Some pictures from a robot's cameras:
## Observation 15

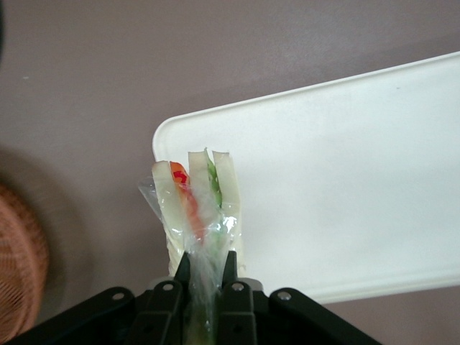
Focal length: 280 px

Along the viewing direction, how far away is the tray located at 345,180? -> 325 mm
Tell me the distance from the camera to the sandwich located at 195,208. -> 175 mm
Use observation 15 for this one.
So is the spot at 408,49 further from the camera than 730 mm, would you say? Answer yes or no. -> no
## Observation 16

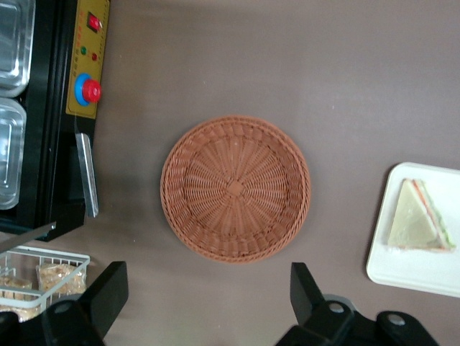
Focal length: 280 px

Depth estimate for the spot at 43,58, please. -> 442 mm
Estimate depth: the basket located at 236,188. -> 587 mm
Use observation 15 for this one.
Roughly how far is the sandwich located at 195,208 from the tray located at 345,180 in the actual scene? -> 216 mm
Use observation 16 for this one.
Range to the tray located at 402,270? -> 602 mm
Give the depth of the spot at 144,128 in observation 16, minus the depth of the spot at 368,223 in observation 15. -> 258 mm
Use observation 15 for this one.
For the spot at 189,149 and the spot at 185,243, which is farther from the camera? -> the spot at 189,149
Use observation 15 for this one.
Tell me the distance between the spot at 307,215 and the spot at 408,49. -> 210 mm
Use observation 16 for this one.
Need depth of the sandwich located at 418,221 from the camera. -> 527 mm
